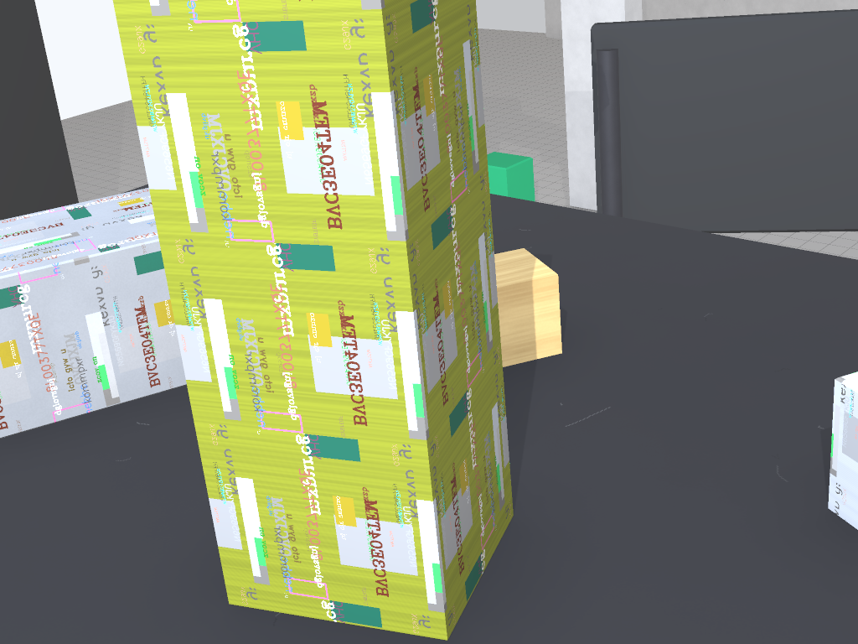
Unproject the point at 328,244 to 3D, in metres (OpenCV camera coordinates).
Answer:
(-0.026, -0.020, 0.314)

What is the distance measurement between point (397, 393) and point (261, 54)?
0.313 feet

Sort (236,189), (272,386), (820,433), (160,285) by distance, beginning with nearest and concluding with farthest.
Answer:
(236,189) < (272,386) < (820,433) < (160,285)

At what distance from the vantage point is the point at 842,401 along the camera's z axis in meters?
0.38

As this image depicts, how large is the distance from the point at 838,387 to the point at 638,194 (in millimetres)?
1231

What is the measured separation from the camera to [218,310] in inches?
13.19

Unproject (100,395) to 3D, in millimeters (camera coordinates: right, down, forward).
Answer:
(-140, 31, 514)

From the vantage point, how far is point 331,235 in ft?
1.02

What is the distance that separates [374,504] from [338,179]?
0.317ft

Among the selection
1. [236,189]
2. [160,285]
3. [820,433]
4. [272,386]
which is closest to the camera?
[236,189]

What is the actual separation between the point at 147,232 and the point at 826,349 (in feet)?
0.96

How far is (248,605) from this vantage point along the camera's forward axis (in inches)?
14.91

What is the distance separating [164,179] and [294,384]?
0.07 m

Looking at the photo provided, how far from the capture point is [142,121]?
0.32 metres

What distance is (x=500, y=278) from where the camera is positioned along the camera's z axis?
51.3 centimetres

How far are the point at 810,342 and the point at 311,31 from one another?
305 mm

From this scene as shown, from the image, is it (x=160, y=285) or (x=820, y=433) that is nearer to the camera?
(x=820, y=433)

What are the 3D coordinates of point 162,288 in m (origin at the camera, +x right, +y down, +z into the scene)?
(-0.113, -0.014, 0.511)

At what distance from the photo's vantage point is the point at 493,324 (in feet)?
1.24

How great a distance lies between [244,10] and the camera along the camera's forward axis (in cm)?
29.4

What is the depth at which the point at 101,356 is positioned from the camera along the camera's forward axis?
1.669 feet

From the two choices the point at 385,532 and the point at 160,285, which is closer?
the point at 385,532

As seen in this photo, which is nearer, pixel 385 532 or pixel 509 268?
pixel 385 532
